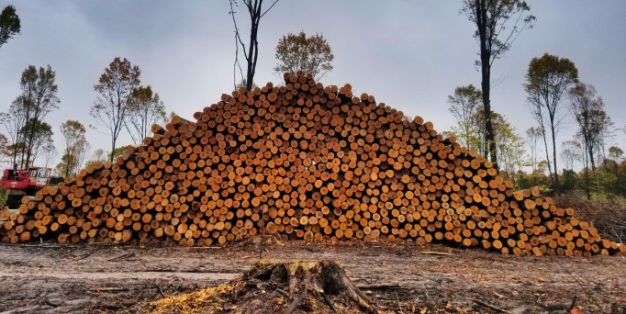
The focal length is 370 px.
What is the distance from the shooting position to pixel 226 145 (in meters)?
7.79

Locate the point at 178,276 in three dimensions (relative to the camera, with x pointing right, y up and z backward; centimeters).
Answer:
(-186, -166, -511)

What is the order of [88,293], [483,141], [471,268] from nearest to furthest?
[88,293] < [471,268] < [483,141]

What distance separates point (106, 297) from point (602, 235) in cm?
1055

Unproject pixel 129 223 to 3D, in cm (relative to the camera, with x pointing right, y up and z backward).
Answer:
(-364, -132, -732)

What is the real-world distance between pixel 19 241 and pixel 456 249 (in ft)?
28.0

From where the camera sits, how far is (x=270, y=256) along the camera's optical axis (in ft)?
21.0

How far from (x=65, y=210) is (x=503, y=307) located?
25.4 feet

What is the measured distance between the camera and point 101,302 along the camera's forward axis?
12.6ft

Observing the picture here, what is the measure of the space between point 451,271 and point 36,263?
6482 mm

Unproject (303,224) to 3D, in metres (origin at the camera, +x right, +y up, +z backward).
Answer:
(-0.20, -1.37, -7.54)

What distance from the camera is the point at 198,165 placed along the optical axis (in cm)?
755

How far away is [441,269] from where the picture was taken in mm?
5833

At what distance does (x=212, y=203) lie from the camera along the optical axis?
7393 millimetres

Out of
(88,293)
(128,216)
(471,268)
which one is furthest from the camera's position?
(128,216)

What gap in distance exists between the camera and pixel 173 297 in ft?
12.0

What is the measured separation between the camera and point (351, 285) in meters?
3.67

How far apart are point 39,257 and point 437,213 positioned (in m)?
7.33

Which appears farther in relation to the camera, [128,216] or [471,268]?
[128,216]

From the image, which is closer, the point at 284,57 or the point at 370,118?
the point at 370,118

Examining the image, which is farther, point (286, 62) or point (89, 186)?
point (286, 62)

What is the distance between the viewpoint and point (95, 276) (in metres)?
5.06

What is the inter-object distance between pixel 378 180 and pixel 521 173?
41.7 feet
